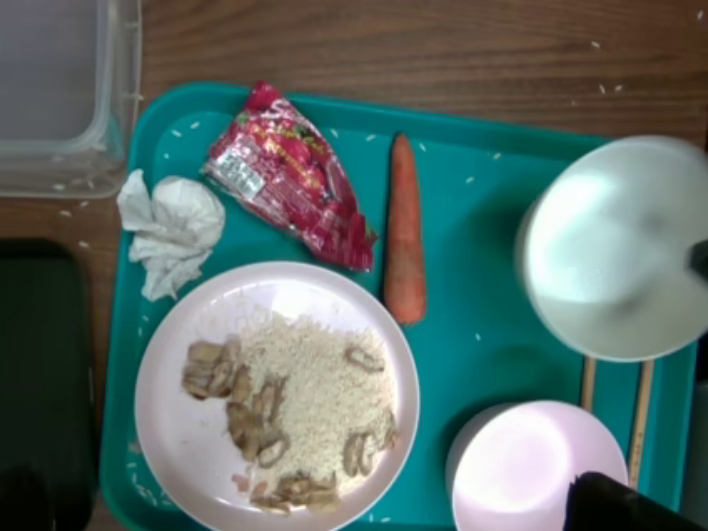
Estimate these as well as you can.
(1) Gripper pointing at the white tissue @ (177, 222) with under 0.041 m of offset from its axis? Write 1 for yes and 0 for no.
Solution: 0
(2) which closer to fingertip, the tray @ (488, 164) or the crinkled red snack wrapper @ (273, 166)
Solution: The crinkled red snack wrapper
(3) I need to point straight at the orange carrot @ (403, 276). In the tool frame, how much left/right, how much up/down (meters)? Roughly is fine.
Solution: 0.06 m to the right and 0.07 m down
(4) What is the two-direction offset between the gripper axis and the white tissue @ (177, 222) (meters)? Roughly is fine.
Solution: 0.08 m to the left and 0.03 m down
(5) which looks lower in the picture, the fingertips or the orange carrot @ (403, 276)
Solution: The fingertips
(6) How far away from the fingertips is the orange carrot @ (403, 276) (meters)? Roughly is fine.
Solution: ~0.27 m
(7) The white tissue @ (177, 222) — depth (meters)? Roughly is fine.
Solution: ~0.33 m
